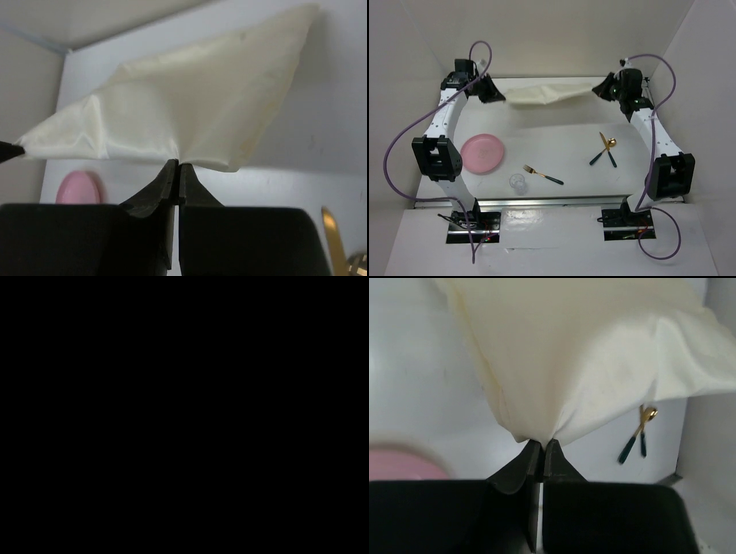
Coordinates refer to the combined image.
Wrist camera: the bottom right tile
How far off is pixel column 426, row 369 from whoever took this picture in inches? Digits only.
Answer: 11.3
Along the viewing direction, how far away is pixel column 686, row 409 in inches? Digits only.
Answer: 29.8
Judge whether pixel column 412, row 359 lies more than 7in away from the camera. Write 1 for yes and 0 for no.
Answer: 1
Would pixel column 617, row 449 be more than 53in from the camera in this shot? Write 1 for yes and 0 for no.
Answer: 0
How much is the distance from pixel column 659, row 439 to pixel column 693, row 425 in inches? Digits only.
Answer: 8.1
